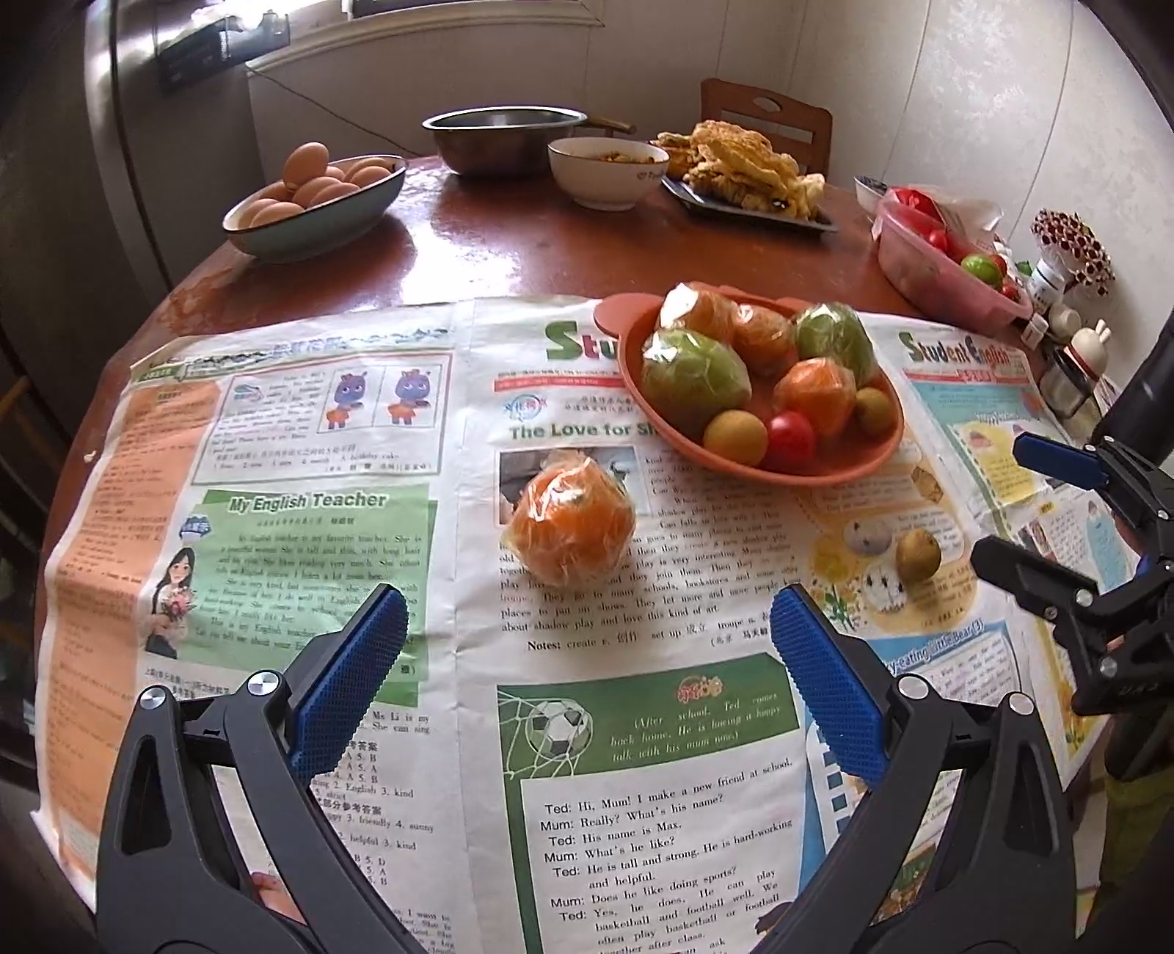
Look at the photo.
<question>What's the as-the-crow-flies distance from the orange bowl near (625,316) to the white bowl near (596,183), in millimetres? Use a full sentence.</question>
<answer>The white bowl near (596,183) lies at a distance from the orange bowl near (625,316) of about 210 millimeters.</answer>
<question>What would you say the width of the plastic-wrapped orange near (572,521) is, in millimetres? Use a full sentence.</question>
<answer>Edge to edge, the plastic-wrapped orange near (572,521) spans 40 millimeters.</answer>
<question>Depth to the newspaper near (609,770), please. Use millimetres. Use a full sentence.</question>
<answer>The newspaper near (609,770) is at a depth of 121 millimeters.</answer>
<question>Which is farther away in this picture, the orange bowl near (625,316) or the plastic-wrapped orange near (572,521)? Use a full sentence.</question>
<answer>Between the orange bowl near (625,316) and the plastic-wrapped orange near (572,521), the one lying at greater depth is the orange bowl.</answer>
